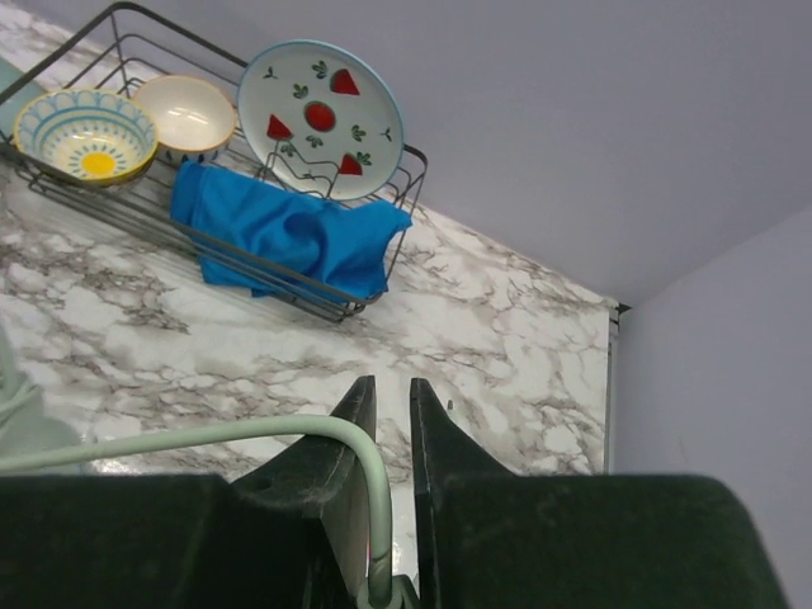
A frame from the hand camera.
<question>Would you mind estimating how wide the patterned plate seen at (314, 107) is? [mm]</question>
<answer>Approximately 200 millimetres.</answer>
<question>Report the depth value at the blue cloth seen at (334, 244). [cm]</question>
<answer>The camera is 51.6 centimetres from the blue cloth seen at (334, 244).</answer>
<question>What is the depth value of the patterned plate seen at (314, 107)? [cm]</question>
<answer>Somewhere near 58.8 centimetres.</answer>
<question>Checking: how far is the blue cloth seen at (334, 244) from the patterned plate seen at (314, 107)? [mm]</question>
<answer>Close to 190 millimetres.</answer>
